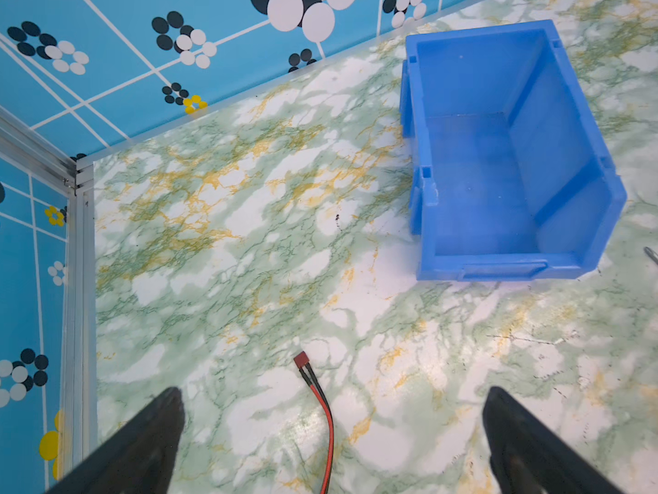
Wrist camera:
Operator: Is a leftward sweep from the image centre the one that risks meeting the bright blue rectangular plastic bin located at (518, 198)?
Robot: No
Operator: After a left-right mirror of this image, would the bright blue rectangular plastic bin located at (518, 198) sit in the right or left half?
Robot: Left
